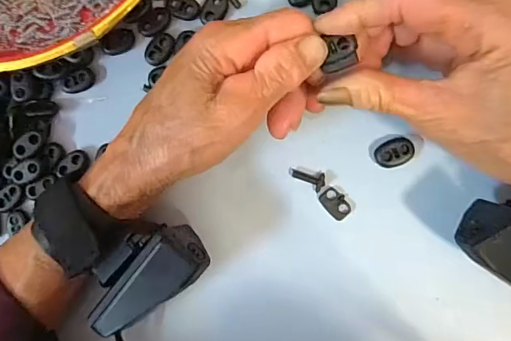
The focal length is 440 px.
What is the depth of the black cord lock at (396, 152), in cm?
24.9
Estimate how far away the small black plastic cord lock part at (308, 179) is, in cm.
25.7
